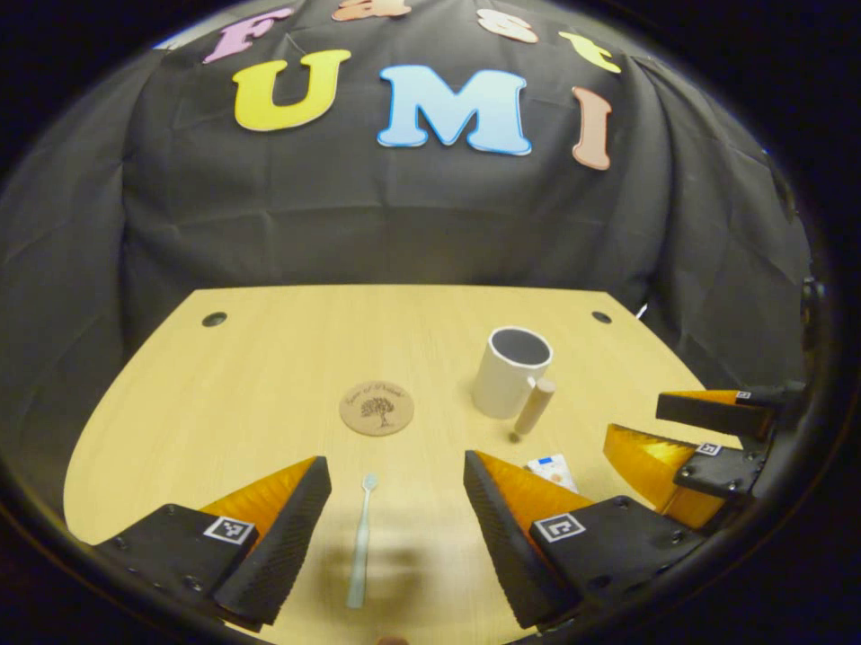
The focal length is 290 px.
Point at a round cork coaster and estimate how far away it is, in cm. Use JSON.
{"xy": [375, 405], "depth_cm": 35.9}
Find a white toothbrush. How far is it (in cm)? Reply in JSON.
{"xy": [363, 525], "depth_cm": 21.4}
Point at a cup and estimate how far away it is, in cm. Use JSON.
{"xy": [519, 351], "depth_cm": 34.8}
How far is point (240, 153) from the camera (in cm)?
57.2
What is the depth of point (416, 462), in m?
0.29
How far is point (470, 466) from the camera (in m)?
0.12
